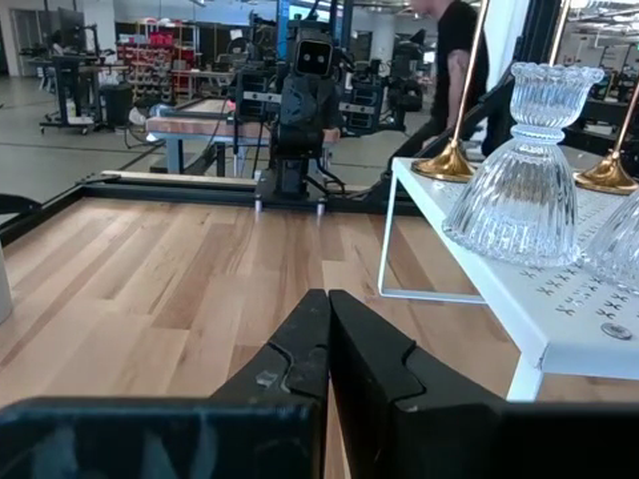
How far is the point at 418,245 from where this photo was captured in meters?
0.636

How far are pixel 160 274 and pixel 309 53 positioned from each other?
1.122ft

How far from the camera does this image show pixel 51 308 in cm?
41.4

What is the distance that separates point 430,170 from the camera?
371 millimetres

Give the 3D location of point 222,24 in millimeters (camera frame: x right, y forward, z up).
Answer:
(-804, 3527, 1784)

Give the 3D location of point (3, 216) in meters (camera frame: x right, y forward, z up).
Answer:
(-0.446, 0.576, 0.033)

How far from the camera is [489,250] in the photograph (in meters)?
0.224

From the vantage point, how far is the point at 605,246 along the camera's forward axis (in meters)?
0.215

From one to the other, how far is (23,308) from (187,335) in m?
0.176

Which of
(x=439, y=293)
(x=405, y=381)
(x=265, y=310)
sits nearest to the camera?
(x=405, y=381)

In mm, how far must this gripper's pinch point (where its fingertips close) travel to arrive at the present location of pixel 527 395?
106

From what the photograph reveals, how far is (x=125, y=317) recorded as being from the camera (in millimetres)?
411

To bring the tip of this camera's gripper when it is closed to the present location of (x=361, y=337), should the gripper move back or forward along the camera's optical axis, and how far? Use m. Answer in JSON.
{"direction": "back", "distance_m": 0.030}

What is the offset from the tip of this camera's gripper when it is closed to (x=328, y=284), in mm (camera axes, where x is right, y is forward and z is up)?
(6, 398, -32)

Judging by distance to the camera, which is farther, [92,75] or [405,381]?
[92,75]

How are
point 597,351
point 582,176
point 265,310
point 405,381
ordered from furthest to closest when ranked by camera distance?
1. point 265,310
2. point 582,176
3. point 597,351
4. point 405,381

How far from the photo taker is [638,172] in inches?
30.92

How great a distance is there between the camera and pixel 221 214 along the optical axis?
70.5 centimetres

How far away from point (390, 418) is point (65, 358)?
0.373m

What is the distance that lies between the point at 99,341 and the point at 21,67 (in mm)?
4398

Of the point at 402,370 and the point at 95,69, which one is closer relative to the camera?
the point at 402,370

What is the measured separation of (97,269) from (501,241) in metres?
0.449

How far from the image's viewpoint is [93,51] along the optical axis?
364.0 centimetres

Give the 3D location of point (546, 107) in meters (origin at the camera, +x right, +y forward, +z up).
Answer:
(0.110, 0.216, 0.064)

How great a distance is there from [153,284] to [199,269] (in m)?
0.061

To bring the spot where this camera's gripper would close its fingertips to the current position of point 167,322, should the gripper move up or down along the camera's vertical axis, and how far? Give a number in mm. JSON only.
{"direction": "down", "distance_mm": 61}

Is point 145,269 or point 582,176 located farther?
point 145,269
